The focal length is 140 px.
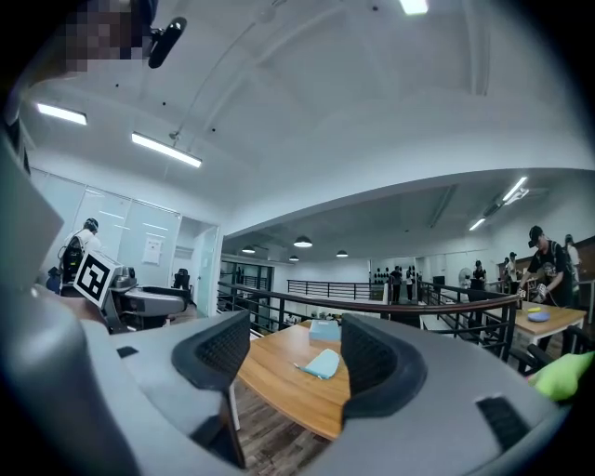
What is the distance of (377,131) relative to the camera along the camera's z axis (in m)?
1.325

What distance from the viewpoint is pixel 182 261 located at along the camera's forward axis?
4477 mm

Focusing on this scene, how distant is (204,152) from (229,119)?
954 mm

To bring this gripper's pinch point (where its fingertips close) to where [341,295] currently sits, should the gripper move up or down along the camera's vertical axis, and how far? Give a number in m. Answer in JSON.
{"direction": "down", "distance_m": 2.541}

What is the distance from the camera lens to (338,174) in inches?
61.72

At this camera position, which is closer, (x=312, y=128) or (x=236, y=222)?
(x=312, y=128)

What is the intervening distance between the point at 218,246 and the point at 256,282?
4.710m

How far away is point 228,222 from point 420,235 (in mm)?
6753

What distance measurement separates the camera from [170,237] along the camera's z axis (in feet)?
7.496

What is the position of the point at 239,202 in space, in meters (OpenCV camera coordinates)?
(-1.364, -0.983, 3.105)

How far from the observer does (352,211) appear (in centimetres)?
429.3

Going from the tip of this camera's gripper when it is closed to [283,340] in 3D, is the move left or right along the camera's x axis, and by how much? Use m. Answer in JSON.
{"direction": "left", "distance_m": 0.098}

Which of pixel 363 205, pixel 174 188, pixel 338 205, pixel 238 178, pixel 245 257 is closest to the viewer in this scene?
pixel 338 205

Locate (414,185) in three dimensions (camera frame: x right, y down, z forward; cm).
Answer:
(114.3, -57.3, 108.6)

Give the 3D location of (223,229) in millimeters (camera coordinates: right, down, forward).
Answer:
(-1796, -360, 3193)

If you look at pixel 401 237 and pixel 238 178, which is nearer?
pixel 238 178

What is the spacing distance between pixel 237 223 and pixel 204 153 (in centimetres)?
169.6

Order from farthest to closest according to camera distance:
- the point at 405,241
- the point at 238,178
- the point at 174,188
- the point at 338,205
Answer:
the point at 405,241 → the point at 238,178 → the point at 174,188 → the point at 338,205

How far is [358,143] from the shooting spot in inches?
57.96

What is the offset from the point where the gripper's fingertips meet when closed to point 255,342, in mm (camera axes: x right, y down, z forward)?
(-286, 634, 736)

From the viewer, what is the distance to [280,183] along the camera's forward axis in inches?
88.65

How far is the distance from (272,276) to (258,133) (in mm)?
6836

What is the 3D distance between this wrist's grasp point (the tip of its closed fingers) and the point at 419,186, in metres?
1.673

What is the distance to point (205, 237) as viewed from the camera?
352.4cm

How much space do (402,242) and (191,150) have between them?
7.366m

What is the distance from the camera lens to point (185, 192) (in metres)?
2.539

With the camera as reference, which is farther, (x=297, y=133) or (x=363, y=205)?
(x=363, y=205)
